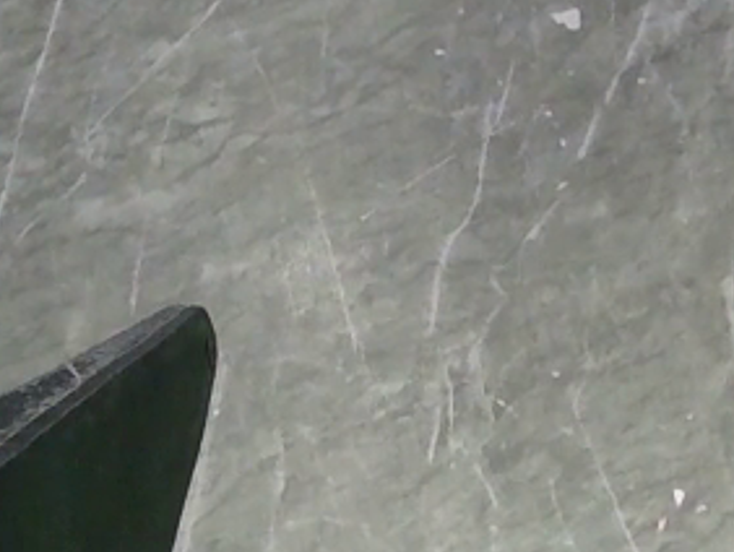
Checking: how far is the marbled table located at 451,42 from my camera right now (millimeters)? Depth: 479 mm.
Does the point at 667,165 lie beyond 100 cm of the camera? no
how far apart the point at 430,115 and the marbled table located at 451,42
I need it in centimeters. roughly 3.8 cm
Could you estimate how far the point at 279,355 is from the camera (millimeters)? Roughly 467 mm.
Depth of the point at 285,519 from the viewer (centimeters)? 45.2 cm, roughly.
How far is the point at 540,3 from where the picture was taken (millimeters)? Looks like 473 mm.
